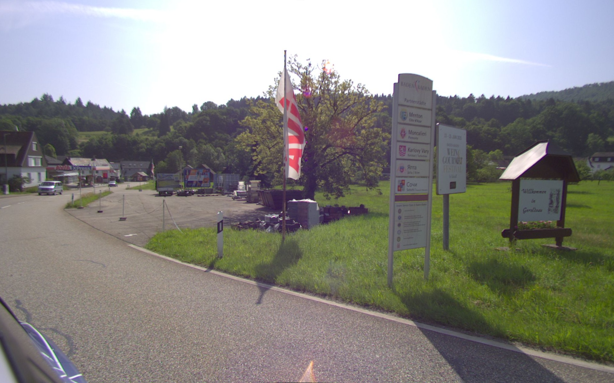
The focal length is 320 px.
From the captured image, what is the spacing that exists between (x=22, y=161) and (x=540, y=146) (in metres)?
70.2

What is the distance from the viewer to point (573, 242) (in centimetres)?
851

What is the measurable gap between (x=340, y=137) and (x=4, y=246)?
18.4 meters

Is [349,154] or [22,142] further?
[22,142]

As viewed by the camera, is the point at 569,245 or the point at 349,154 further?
the point at 349,154

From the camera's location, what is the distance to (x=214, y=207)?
26911mm

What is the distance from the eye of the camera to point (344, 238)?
9.29 m

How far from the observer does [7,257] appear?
7.80 m

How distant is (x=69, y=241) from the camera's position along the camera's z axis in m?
10.4

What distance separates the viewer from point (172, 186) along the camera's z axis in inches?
1862

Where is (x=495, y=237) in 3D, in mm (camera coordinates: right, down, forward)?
(5769, 1381, 9528)

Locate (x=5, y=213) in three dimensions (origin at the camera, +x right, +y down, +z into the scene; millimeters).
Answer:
(-19128, 1468, 20605)

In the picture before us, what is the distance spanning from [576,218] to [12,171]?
74418mm

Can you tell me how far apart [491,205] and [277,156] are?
21.8 metres

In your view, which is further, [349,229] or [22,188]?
[22,188]

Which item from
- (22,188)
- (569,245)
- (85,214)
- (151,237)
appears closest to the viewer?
(569,245)

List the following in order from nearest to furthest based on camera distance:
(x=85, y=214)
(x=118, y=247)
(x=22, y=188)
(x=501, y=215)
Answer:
(x=118, y=247) → (x=85, y=214) → (x=501, y=215) → (x=22, y=188)

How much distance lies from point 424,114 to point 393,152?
2.82 feet

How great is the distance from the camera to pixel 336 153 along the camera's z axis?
2374 cm

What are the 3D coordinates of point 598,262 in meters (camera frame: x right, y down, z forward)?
(5.75, 1.35, 6.18)

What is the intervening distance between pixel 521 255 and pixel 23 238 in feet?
48.7

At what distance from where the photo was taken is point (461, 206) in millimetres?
30177

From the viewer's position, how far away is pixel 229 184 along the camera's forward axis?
5210 centimetres
